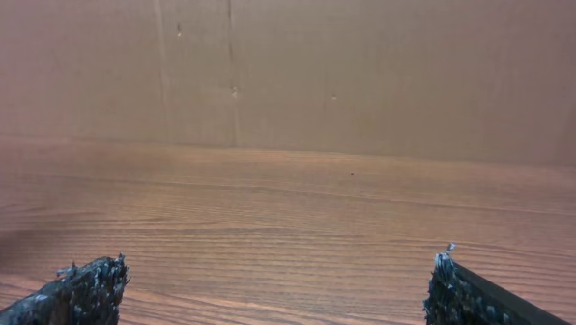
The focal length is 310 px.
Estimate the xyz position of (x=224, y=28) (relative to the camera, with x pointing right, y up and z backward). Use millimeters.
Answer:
(-115, 242, -560)

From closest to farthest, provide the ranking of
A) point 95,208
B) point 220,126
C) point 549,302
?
point 549,302, point 95,208, point 220,126

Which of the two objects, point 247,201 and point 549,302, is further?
point 247,201

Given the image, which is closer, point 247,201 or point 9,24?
point 247,201

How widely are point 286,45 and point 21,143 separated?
605 millimetres

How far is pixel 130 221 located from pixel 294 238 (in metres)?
0.222

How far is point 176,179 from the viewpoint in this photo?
0.525 meters

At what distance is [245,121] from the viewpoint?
2.061 ft

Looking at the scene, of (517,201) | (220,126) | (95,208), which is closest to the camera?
(95,208)

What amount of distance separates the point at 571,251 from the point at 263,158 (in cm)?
46.0

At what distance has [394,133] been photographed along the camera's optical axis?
1.980 feet

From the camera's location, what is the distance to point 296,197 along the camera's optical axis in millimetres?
479

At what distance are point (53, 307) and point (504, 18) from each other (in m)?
0.645

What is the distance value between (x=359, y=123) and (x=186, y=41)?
36.1 cm

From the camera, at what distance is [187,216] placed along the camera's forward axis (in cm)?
43.4

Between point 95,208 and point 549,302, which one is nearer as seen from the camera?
point 549,302

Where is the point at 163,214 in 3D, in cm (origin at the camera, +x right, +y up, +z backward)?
(-17.4, -7.2, -43.5)

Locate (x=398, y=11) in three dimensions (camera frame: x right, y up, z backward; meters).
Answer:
(0.183, 0.250, -0.517)

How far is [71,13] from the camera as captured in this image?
578 mm

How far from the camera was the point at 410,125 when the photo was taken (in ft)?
1.945

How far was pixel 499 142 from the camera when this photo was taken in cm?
58.7

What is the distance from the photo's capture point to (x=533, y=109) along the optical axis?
55.5 centimetres

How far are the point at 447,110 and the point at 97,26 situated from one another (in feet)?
2.220
